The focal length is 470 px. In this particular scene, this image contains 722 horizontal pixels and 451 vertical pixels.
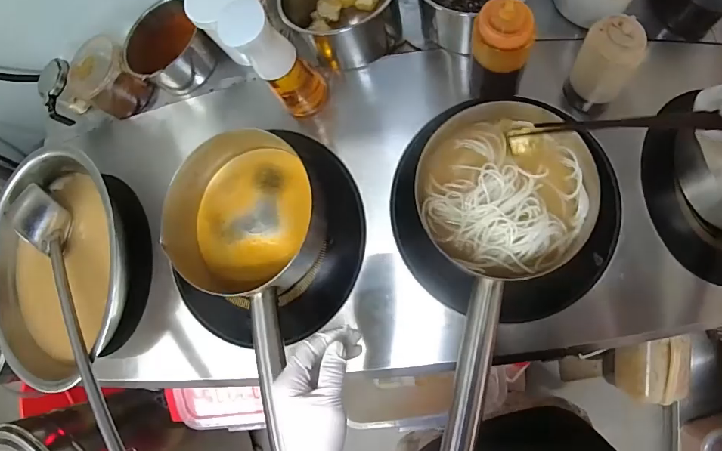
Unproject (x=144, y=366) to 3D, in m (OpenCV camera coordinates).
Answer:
(-1.300, 0.777, 2.414)

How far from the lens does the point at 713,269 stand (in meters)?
0.517

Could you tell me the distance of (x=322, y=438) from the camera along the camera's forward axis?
0.339 metres

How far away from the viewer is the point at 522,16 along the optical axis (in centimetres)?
41.7

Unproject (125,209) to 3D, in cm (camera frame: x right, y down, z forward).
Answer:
(-36.5, -2.9, 65.0)

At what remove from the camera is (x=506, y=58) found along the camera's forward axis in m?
0.467

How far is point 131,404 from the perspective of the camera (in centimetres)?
110.7

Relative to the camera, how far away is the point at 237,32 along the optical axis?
0.421 metres

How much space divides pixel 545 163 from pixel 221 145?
1.326 feet

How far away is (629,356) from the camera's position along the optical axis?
3.239 ft

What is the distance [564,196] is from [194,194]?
1.578 ft

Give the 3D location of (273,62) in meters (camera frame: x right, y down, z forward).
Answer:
(-0.102, -0.178, 0.486)

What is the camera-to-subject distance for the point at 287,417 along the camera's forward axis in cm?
34.4

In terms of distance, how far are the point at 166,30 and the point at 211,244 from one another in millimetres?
345

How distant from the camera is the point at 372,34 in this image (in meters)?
0.590

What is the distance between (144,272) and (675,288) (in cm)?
125.0
